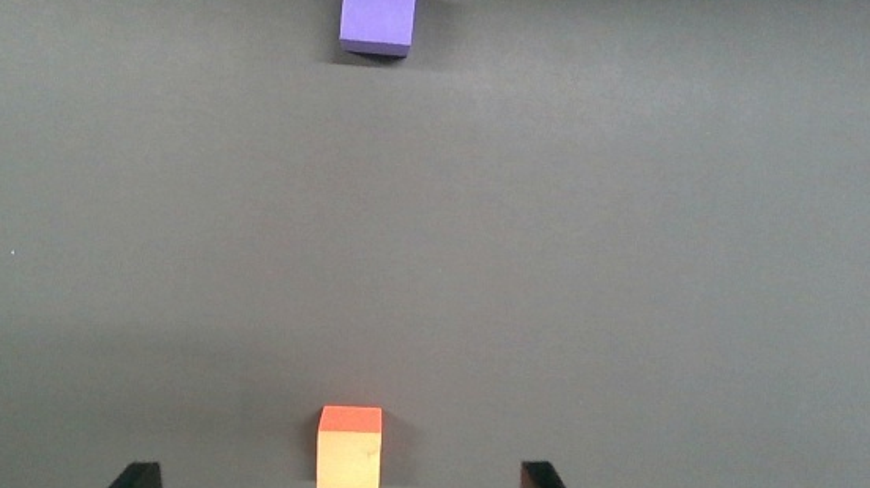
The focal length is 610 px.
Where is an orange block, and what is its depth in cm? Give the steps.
Position in the image: (349, 451)
Edges: (315, 448), (381, 451)
Span in the image = √((381 - 315)² + (451 - 448)²) = 66 px
Actual span ≈ 6.3 cm
Depth = focal length · actual span / span in the image = 610 · 6.3 / 66 = 58.2 cm
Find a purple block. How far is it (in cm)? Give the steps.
Position in the image: (379, 11)
Edges: (340, 8), (415, 15)
Span in the image = √((415 - 340)² + (15 - 8)²) = 75 px
Actual span ≈ 6.4 cm
Depth = focal length · actual span / span in the image = 610 · 6.4 / 75 = 52.1 cm
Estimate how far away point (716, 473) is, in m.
0.640
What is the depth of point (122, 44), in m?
0.578
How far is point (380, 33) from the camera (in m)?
0.522
